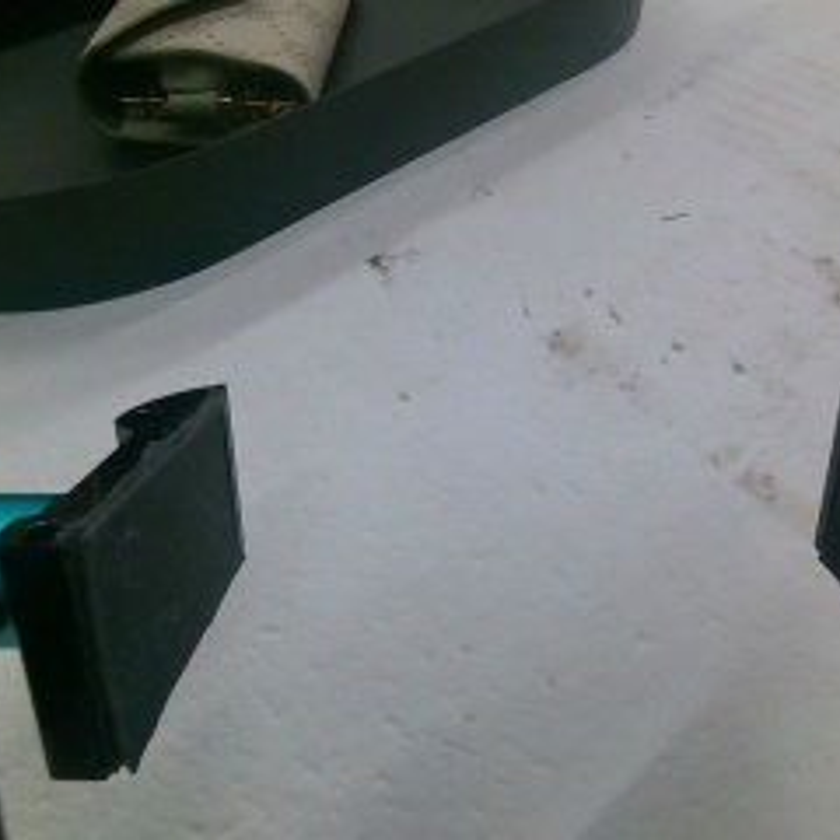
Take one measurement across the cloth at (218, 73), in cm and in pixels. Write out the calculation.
Actual span ≈ 6.4 cm
Edges: (82, 73), (327, 73)
Span in the image = 327 − 82 = 245 px
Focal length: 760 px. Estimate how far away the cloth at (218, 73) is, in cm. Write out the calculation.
Distance from the camera = focal length × actual span ÷ span in the image = 760 × 6.4 ÷ 245 = 19.9 cm
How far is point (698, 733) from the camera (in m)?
0.120
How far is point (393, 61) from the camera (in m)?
0.250
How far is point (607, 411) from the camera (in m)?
0.159
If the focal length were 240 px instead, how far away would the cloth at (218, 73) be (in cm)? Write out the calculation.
Distance from the camera = focal length × actual span ÷ span in the image = 240 × 6.4 ÷ 245 = 6.3 cm
